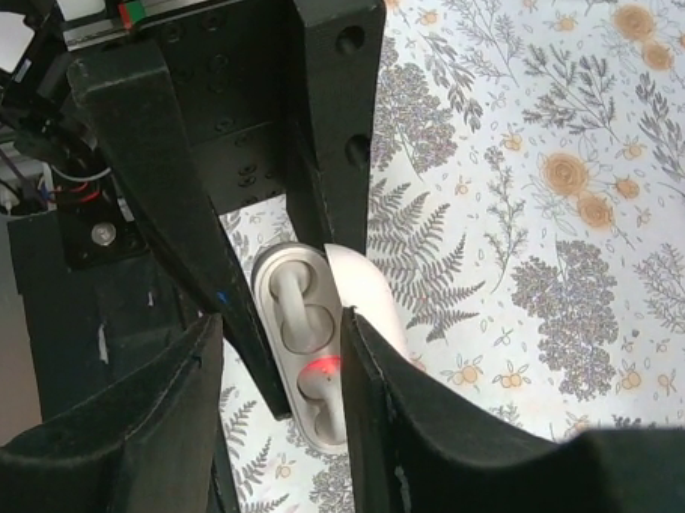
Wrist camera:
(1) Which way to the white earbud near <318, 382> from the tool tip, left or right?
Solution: right
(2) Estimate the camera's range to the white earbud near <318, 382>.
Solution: roughly 17.3 centimetres
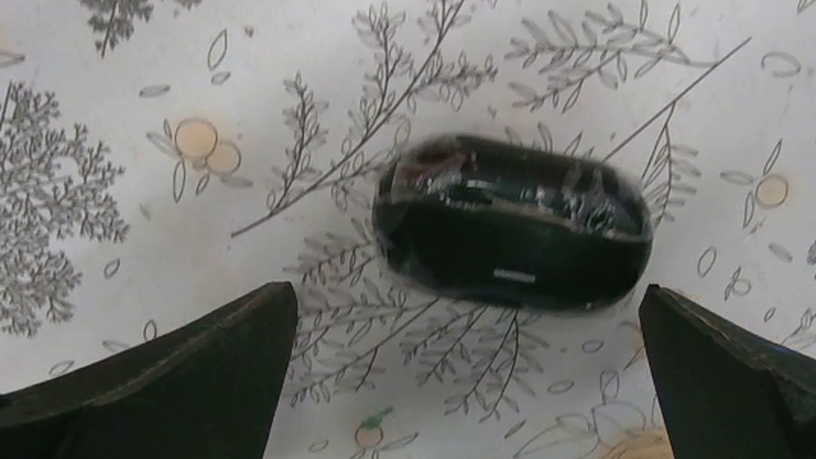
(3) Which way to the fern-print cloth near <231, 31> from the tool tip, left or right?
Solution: left
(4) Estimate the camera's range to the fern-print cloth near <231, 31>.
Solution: roughly 13.7 centimetres
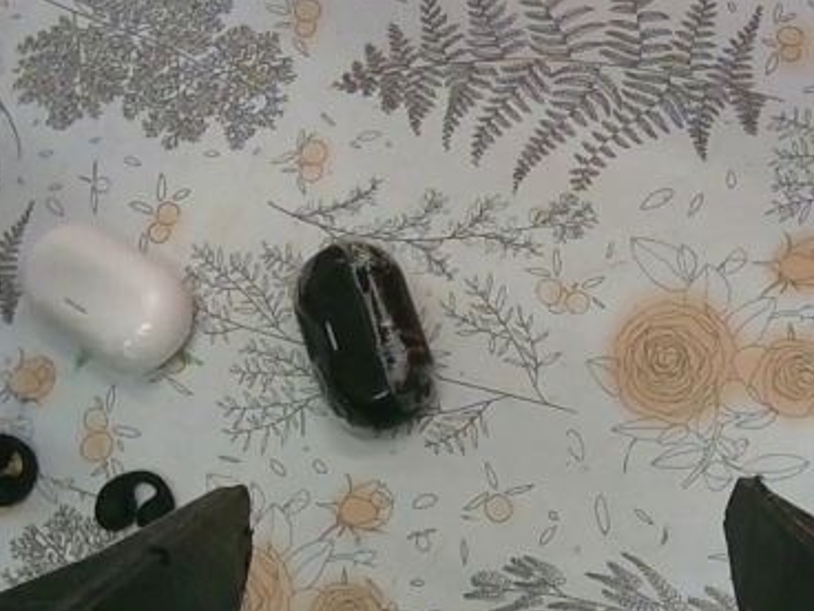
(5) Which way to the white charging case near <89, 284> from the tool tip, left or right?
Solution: left
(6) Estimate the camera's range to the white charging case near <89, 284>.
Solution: roughly 30.4 centimetres
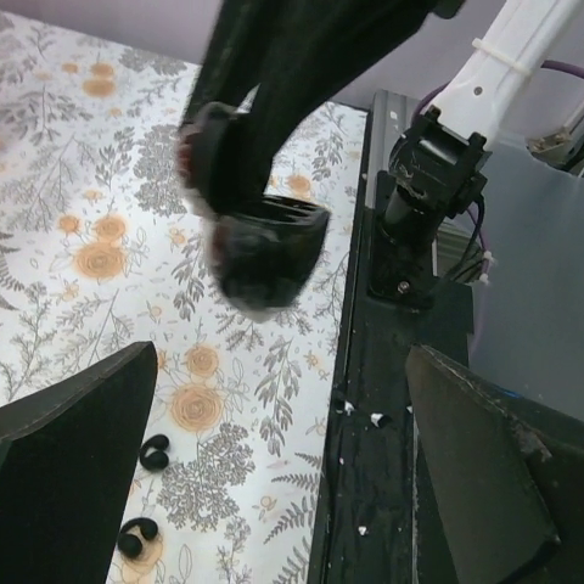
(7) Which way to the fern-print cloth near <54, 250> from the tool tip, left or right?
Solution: left
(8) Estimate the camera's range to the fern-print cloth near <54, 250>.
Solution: roughly 44.5 centimetres
